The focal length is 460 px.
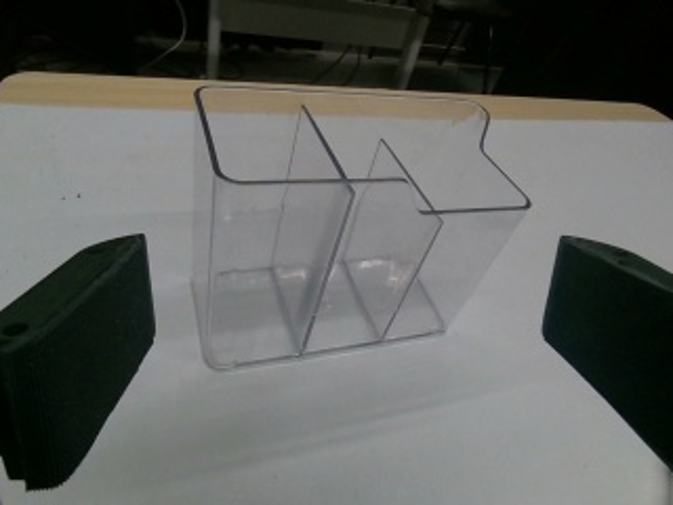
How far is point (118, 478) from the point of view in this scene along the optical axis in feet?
0.52

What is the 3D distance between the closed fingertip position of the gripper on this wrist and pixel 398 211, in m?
0.06

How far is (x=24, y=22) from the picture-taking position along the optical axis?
144.8 cm

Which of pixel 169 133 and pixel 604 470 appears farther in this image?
pixel 169 133

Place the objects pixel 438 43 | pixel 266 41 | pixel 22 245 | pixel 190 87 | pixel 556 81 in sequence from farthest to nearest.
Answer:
pixel 438 43, pixel 266 41, pixel 556 81, pixel 190 87, pixel 22 245

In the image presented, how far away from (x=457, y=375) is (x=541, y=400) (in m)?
0.04

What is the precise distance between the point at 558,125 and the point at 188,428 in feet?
1.55

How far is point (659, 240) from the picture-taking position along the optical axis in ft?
1.19

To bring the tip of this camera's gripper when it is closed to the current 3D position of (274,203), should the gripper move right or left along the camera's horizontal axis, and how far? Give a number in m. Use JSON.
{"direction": "left", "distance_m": 0.026}

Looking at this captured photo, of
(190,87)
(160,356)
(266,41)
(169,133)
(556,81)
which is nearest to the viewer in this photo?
(160,356)

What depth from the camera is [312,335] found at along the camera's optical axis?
0.679 feet

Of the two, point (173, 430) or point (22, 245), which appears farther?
point (22, 245)

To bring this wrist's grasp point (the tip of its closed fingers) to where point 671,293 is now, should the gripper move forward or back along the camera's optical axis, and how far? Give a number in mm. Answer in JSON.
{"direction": "back", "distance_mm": 37}

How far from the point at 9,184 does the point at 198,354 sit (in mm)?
156

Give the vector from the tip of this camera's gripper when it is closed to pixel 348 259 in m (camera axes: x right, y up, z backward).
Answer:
(-0.001, -0.001, -0.066)

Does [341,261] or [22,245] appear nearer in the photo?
[341,261]

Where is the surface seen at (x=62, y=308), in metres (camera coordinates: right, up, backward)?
(-0.041, -0.008, -0.066)

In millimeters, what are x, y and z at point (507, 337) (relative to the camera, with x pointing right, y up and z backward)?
(94, -47, -253)

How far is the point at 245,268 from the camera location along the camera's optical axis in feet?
0.55

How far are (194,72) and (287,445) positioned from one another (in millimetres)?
1770

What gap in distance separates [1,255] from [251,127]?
13.9 centimetres

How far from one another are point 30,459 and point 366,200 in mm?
121

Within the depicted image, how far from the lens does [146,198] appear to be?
0.877ft

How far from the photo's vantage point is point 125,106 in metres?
0.36

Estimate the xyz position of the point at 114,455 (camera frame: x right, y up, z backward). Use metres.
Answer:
(-0.081, -0.075, -0.164)

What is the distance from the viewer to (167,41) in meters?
1.80

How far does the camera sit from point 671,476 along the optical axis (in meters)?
0.21
